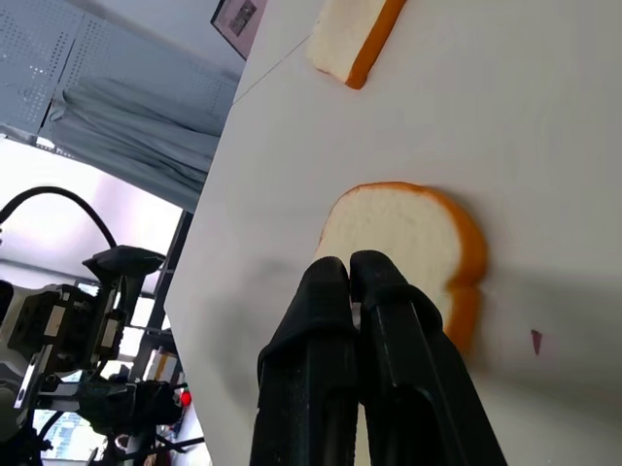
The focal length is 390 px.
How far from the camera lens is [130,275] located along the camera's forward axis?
0.853 ft

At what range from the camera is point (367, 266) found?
0.272 feet

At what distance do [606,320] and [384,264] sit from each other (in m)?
0.065

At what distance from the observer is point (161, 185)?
4.235 ft

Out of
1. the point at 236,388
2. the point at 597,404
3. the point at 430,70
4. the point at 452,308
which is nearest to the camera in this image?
the point at 597,404

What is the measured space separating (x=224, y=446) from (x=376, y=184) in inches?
8.57

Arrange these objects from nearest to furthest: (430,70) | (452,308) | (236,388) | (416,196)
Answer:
(452,308)
(416,196)
(430,70)
(236,388)

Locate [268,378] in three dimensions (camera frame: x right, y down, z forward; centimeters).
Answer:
(-0.6, 2.4, 6.3)

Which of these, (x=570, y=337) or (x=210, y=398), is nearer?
(x=570, y=337)

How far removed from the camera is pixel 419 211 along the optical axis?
0.153 m

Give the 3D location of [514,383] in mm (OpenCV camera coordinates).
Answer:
(62, 44, 113)

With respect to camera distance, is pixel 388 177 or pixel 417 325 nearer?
pixel 417 325

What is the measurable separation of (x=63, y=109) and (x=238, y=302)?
3.893ft

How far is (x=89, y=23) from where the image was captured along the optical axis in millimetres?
1199

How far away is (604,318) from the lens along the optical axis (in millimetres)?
99

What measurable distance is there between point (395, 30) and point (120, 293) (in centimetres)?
26.0

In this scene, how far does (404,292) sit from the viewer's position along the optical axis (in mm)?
71

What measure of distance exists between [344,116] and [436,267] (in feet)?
0.527

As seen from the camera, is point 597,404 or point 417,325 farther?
point 597,404

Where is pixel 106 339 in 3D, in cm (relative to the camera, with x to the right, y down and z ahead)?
(-14.0, 7.4, 26.7)

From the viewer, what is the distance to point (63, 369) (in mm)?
242

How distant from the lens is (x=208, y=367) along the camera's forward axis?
1.174 feet

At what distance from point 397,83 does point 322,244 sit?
10.2 centimetres
